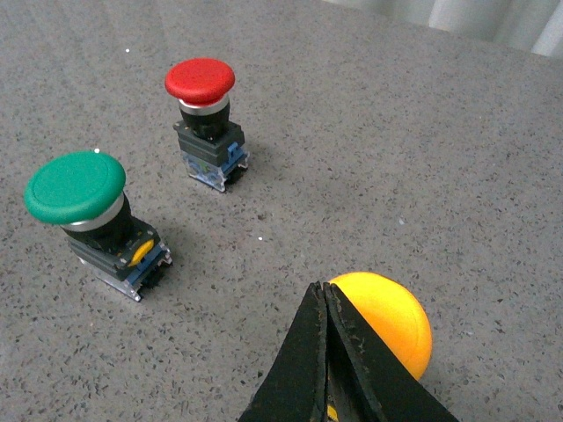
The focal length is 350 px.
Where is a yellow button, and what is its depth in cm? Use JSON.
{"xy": [391, 326], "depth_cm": 10.6}
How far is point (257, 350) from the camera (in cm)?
17.7
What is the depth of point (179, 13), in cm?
41.7
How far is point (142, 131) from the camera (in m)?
0.281
